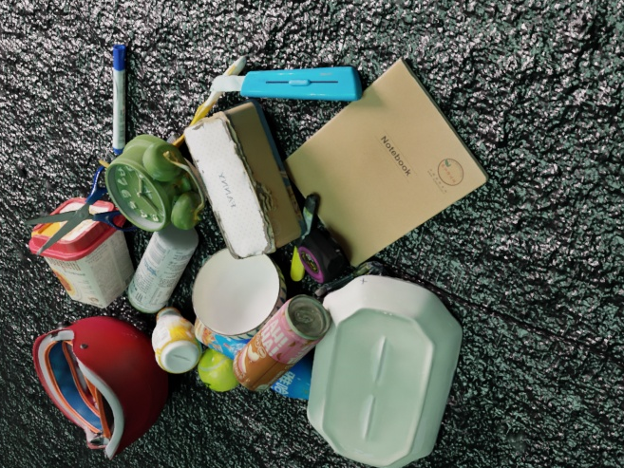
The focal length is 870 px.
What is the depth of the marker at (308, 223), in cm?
101.7
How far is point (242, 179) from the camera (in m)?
0.966
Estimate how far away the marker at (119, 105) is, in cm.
110.8
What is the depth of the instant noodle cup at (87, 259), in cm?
122.9
